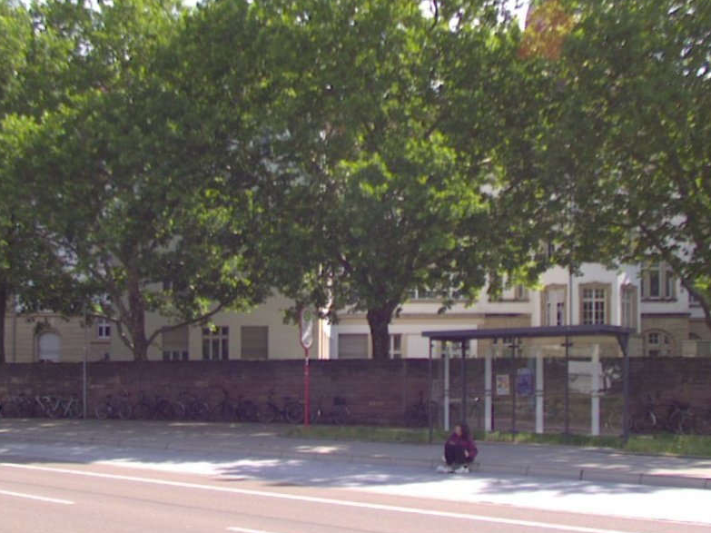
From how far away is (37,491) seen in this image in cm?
1247

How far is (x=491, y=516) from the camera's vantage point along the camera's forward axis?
1122cm

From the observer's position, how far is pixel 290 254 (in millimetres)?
25777

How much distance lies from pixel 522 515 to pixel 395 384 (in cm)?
1865

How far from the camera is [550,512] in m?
11.9

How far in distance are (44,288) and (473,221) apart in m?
16.6

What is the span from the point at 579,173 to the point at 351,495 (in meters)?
12.4

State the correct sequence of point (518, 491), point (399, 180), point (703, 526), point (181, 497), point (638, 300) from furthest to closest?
point (638, 300)
point (399, 180)
point (518, 491)
point (181, 497)
point (703, 526)

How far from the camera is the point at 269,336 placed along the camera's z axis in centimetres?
4437

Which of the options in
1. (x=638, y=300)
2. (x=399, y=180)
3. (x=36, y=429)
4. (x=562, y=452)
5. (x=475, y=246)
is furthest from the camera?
(x=638, y=300)

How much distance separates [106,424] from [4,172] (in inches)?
386

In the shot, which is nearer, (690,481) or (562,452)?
(690,481)

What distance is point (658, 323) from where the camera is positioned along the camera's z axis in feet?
195

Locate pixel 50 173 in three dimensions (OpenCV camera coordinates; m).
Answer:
(-9.36, -2.74, 27.49)

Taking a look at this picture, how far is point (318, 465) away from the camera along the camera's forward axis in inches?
717

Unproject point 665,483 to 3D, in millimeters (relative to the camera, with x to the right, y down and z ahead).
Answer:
(4828, 3321, 14339)

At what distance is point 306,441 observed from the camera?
74.0 feet

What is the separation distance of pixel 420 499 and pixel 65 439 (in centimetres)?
1499

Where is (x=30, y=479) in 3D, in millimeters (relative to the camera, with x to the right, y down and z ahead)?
(-5465, 3471, 14602)

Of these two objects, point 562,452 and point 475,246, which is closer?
point 562,452

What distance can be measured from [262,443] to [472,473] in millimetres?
7093

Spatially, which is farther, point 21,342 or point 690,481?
point 21,342

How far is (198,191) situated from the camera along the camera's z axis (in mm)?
26175
